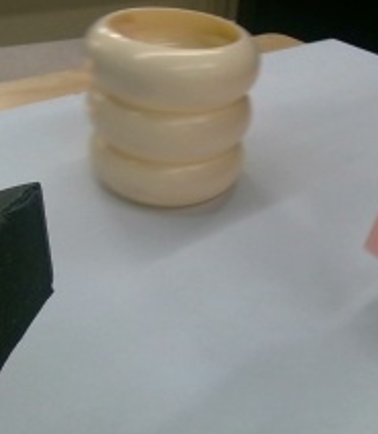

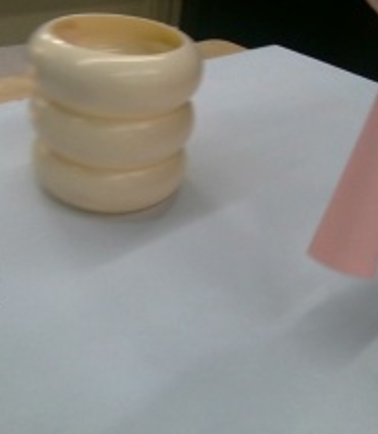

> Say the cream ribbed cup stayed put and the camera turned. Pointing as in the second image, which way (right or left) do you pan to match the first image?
left
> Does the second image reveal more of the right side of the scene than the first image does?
yes
